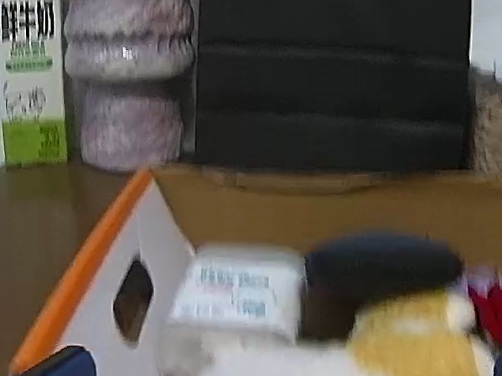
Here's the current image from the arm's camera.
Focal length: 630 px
If the frame were rotated by one half-turn, where would the yellow-and-white plush sit relative to the white packet near (236, 297), right or left? left
If the arm adds an item to the left end of the row formed by the yellow-and-white plush and the white packet near (236, 297), which one does it go next to, the white packet near (236, 297) or the yellow-and-white plush? the white packet
